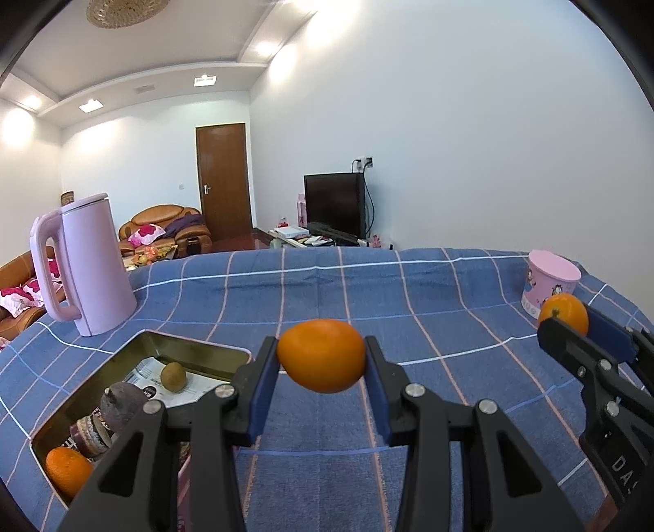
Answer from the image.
Compute the depth of the surface at (207, 92) in camera coordinates. Report lengths in cm. Use a full sentence.
The surface at (207, 92) sits 310.6 centimeters from the camera.
Along the viewing direction, how far away is the surface at (342, 474)? Report lengths in cm. Use a full sentence.
The surface at (342, 474) sits 13.2 centimeters from the camera.
So how far away from us is the surface at (310, 211) in this picture? Report lengths in cm. Use a full sentence.
Measured from the camera, the surface at (310, 211) is 212.0 centimeters away.
Which is farther out, the surface at (400, 375) or the surface at (253, 296)? Use a full sentence.
Given the surface at (400, 375) and the surface at (253, 296), the farther one from the lens is the surface at (253, 296).
What distance is the surface at (379, 395) from the camera at? Report lengths in cm. Use a full sentence.
In camera coordinates, the surface at (379, 395) has a depth of 7.8 centimeters.
